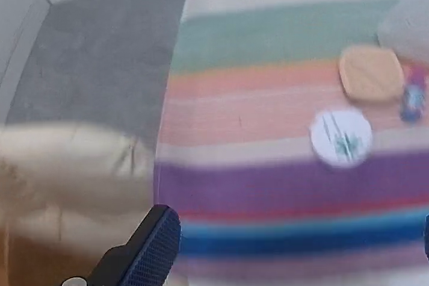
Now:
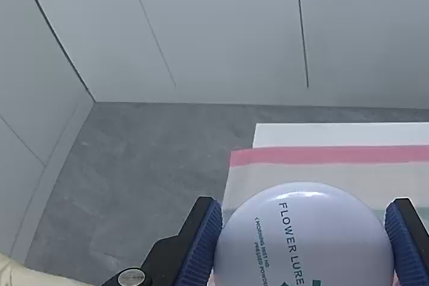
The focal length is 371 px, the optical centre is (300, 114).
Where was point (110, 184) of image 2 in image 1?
[70, 79]
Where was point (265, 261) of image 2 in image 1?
moved
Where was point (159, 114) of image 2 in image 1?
[118, 0]
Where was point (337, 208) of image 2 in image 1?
moved
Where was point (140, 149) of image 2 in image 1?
[100, 38]
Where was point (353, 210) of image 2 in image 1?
moved
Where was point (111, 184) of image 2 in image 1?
[71, 79]
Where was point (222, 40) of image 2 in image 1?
out of view
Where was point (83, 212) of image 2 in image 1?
[44, 115]
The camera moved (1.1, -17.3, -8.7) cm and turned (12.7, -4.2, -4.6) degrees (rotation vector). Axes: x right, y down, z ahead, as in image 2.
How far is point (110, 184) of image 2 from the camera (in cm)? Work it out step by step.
In image 1: (70, 79)
Lens distortion: too large to triangulate
Depth ~ 111.7 cm
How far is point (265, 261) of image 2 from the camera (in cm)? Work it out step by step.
In image 1: it moved, so can't triangulate
Depth ~ 10.5 cm
